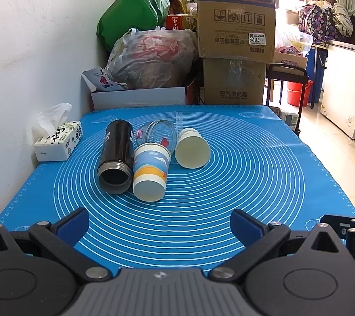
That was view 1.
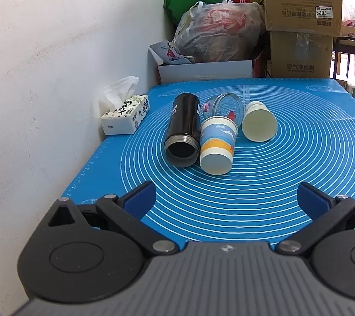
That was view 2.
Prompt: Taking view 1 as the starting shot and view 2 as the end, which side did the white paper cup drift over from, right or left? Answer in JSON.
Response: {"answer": "left"}

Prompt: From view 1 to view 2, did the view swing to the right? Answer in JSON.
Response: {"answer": "no"}

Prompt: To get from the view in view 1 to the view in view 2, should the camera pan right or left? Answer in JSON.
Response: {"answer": "left"}

